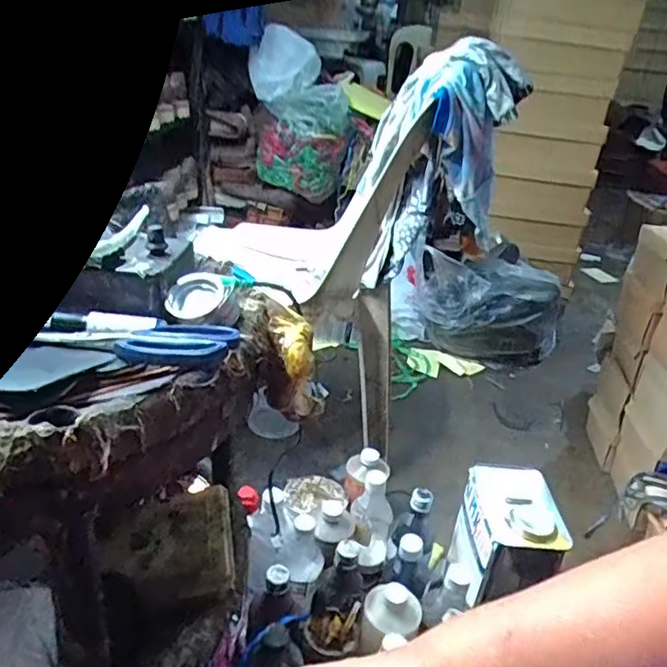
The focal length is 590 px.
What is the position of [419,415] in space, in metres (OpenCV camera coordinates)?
(0.198, 0.189, 1.367)

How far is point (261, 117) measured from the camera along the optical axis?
68.66 inches

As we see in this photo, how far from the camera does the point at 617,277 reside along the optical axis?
7.600 feet

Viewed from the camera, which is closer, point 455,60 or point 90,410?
point 90,410

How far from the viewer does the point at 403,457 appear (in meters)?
1.194

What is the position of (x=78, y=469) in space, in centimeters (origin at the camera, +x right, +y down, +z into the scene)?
(-15.1, 8.0, 34.8)

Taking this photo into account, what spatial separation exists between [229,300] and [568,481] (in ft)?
3.304

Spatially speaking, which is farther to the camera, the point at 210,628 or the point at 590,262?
the point at 590,262

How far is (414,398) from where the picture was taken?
1.412 m

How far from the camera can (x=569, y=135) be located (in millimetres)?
1626

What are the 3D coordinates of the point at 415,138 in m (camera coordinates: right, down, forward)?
(0.117, -0.279, 0.848)

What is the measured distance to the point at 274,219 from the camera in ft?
6.075

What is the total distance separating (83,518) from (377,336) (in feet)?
2.352

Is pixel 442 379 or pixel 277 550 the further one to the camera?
pixel 442 379

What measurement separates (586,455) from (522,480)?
507 mm

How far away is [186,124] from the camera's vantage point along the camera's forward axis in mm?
1626

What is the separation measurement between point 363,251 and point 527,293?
0.764 meters

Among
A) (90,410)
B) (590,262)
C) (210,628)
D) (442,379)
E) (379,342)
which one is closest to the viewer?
(90,410)

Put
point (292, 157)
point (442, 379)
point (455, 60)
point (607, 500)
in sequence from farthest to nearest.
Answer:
point (292, 157) → point (442, 379) → point (607, 500) → point (455, 60)

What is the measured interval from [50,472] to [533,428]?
48.03 inches

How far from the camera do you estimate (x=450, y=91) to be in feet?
2.562

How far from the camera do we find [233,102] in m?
1.764

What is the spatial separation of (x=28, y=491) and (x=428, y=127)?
0.676 m
